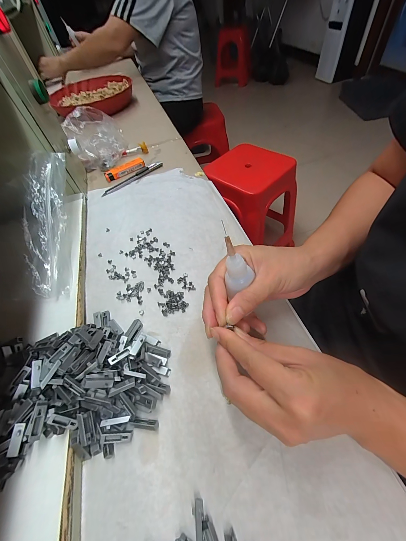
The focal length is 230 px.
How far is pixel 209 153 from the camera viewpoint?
1587 mm

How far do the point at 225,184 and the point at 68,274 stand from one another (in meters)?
0.680

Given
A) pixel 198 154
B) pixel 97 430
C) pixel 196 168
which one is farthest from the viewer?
pixel 198 154

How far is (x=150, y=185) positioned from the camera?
419mm

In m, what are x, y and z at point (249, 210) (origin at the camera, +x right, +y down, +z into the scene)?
(0.168, -0.217, 0.825)

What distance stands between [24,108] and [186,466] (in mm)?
442

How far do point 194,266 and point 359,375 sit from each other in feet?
0.652

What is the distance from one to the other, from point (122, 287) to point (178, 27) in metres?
1.051

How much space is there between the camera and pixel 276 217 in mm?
1156

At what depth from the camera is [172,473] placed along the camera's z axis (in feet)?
0.579

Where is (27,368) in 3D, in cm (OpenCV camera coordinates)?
(-16.0, 8.9, 20.6)

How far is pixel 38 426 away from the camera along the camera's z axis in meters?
0.178

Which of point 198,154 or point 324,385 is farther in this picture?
point 198,154

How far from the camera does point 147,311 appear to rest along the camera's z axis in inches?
10.42

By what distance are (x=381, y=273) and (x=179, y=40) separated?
111.6 centimetres

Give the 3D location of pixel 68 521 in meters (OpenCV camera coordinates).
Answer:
(-0.094, 0.175, 0.158)

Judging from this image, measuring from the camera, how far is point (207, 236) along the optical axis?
32.5 centimetres

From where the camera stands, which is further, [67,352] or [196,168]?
[196,168]

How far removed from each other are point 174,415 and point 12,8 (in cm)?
109.4

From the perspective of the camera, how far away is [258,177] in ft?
2.696

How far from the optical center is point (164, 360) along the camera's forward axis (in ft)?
0.739

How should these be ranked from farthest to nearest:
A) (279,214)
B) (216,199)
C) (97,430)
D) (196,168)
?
(279,214)
(196,168)
(216,199)
(97,430)

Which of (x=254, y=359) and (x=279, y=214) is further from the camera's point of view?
(x=279, y=214)
